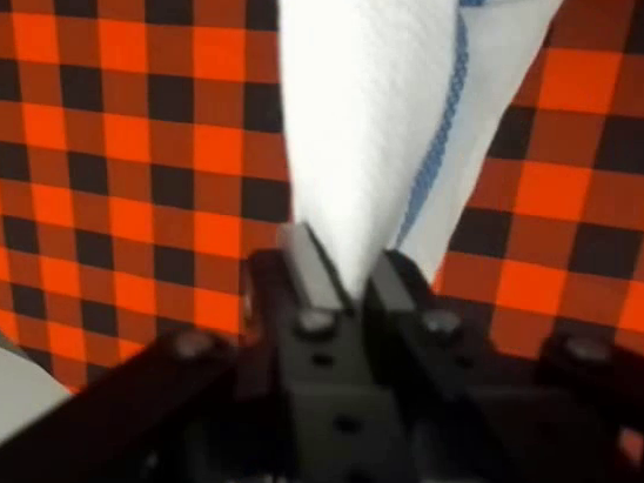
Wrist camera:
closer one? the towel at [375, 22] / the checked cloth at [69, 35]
The towel

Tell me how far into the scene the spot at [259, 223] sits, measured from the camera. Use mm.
714 mm

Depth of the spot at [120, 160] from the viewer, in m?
0.718 m

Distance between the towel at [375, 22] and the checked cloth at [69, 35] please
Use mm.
560 mm

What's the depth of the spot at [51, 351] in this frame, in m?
0.871 m

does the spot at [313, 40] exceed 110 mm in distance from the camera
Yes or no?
Yes

